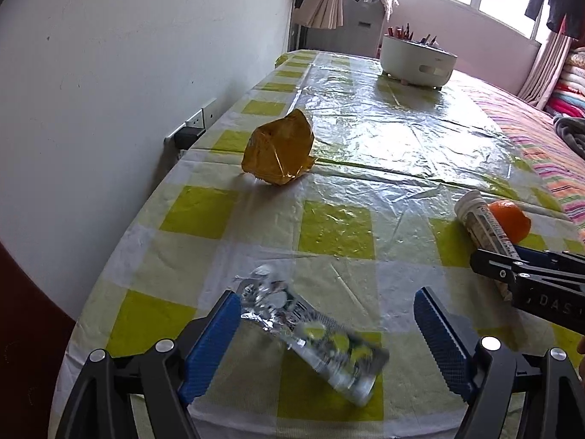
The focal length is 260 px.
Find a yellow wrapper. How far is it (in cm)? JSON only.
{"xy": [276, 152], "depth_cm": 20.9}
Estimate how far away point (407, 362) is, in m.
0.136
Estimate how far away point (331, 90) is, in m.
0.458
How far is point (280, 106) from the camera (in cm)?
36.8
